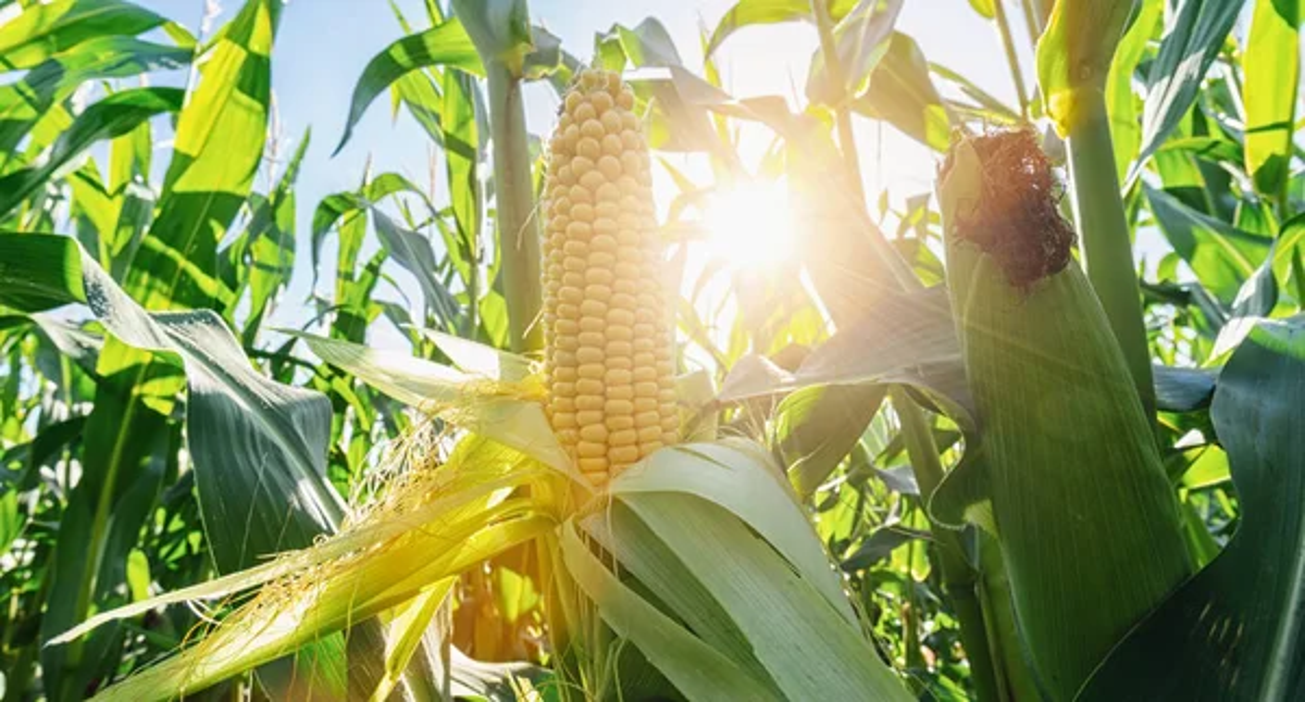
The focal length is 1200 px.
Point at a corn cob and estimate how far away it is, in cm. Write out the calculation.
Pixel: (605, 287)
Endpoints: (592, 70), (614, 474)
Apparent size = √((614 − 592)² + (474 − 70)²) = 405 px
Real size ≈ 16.5 cm
Distance from the camera = focal length × real size / apparent size = 1200 × 16.5 / 405 = 48.9 cm
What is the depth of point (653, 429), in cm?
47.6
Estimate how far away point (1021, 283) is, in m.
0.384
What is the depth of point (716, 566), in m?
0.392
